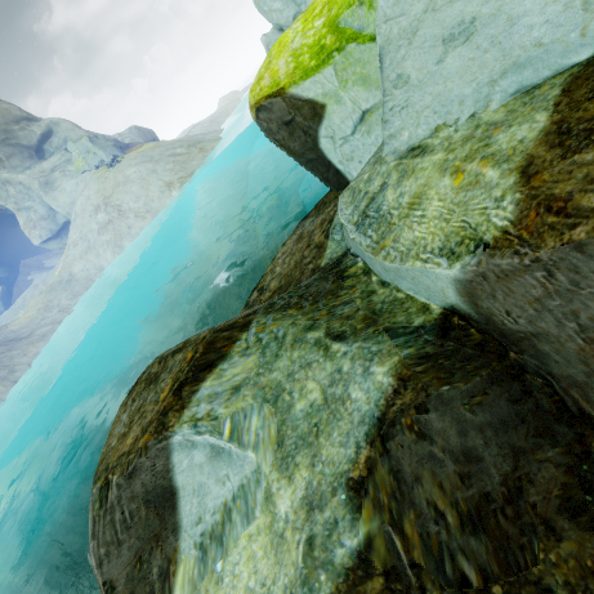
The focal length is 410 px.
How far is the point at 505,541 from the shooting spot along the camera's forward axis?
4.08 feet

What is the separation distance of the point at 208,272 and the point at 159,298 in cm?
438

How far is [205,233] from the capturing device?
34.6 m

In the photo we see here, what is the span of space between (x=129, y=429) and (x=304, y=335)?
1280mm

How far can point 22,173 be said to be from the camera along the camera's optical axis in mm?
50520

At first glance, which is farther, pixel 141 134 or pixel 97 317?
pixel 141 134

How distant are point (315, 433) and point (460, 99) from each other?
70.3 inches

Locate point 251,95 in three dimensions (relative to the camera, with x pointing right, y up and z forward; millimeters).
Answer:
(-509, 2318, 4559)

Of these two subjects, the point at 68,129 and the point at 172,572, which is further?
the point at 68,129

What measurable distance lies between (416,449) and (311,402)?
586 millimetres

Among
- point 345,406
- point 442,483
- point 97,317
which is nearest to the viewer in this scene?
point 442,483

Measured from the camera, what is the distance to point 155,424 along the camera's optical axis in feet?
7.80

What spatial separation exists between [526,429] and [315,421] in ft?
2.78

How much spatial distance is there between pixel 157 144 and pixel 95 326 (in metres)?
26.8

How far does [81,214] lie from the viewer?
45.4 metres

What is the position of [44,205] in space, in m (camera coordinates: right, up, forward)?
(-31.01, 11.65, 52.94)

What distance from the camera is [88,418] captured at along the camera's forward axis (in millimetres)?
26997

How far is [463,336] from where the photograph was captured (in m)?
1.62

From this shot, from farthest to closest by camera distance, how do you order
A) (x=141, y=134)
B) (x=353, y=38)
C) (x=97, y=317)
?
(x=141, y=134), (x=97, y=317), (x=353, y=38)

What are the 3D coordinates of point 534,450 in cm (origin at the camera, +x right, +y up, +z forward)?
(76, -48, 131)

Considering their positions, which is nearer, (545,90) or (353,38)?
(545,90)

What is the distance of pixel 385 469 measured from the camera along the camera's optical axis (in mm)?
1505

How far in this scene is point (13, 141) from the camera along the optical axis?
52224 mm
